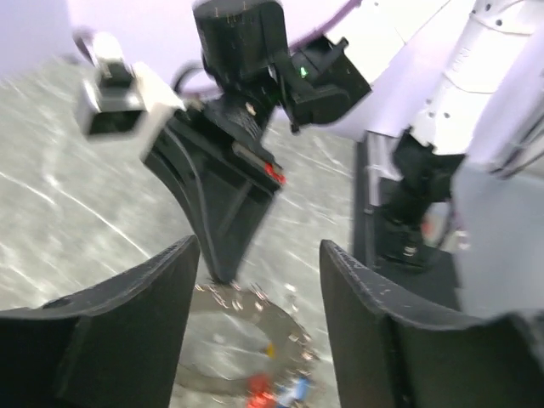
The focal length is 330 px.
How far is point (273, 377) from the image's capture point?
31.2 cm

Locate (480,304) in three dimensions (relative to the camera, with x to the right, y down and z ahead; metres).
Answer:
(0.279, 0.131, 0.438)

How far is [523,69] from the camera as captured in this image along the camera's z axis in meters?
0.62

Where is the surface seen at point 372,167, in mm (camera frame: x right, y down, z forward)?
(199, -76, 648)

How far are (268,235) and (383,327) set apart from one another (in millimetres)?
403

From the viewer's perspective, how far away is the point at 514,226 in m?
0.59

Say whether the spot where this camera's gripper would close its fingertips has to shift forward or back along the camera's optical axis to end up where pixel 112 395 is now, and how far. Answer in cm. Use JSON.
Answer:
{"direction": "back", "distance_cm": 7.4}

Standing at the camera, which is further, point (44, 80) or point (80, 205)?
point (44, 80)

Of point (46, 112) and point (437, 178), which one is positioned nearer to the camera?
point (437, 178)

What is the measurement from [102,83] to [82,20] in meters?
0.67

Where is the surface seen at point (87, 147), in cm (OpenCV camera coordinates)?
(-29.7, -9.5, 53.6)

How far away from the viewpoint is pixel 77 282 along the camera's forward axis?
1.180ft

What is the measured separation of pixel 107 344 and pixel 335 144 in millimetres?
670

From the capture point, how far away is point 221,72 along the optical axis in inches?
11.13

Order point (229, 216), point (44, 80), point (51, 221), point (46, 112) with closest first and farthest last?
1. point (229, 216)
2. point (51, 221)
3. point (46, 112)
4. point (44, 80)

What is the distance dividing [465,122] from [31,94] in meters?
0.73

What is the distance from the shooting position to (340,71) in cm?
29.8

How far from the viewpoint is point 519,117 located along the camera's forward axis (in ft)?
2.20

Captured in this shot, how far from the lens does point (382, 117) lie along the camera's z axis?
2.447 feet

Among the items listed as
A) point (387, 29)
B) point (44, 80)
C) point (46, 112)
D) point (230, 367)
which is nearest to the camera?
point (387, 29)

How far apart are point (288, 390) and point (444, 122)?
1.142 ft

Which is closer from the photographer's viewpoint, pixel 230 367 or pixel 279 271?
pixel 230 367

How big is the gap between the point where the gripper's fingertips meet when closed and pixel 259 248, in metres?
0.30

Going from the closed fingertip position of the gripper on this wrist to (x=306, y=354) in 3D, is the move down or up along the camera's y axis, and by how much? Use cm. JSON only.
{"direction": "down", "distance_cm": 9.4}

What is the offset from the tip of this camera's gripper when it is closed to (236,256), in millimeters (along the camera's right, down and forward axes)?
(-19, 19, 93)

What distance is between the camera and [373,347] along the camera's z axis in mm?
71

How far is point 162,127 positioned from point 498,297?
1.586 feet
